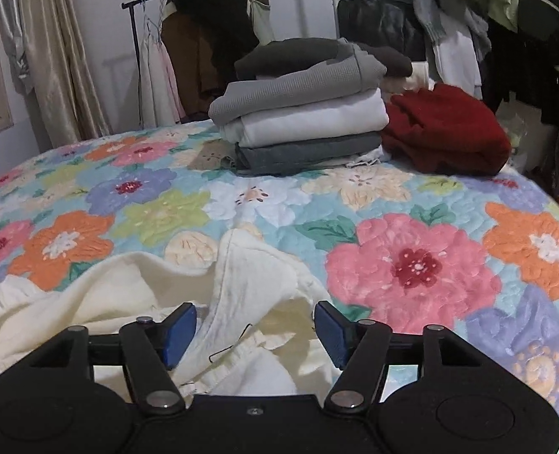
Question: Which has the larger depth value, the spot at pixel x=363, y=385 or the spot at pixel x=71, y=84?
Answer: The spot at pixel x=71, y=84

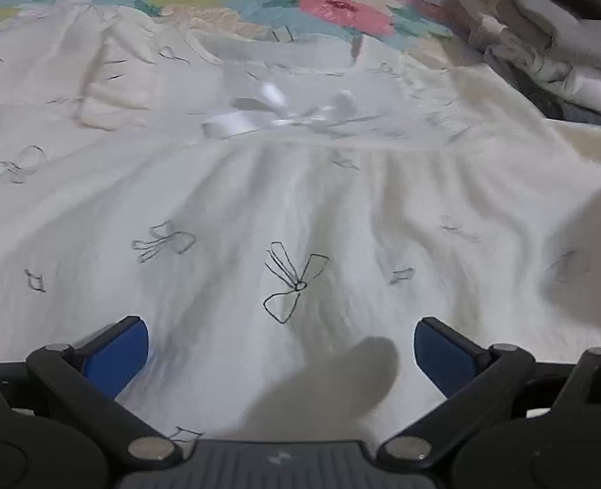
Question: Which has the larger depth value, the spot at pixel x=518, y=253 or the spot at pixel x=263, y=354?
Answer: The spot at pixel x=518, y=253

